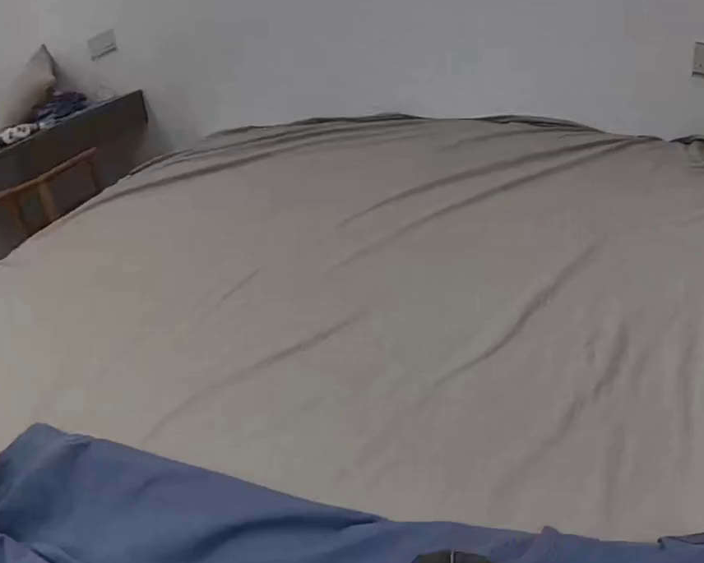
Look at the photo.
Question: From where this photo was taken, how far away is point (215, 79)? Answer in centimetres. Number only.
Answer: 161.5

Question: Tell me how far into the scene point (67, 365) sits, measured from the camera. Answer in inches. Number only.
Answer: 21.6

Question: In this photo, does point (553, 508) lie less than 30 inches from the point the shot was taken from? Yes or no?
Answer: Yes

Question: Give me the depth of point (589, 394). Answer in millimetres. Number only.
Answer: 360

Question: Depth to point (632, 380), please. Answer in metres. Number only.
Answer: 0.364

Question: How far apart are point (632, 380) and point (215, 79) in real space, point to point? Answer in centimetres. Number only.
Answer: 168.8

